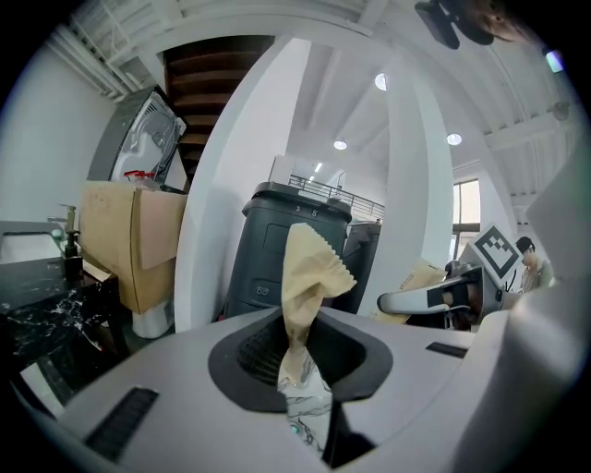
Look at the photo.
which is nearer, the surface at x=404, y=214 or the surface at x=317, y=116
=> the surface at x=404, y=214
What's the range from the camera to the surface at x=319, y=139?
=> about 478 cm
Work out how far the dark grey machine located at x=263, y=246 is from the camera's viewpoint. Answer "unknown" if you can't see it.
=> about 61 cm
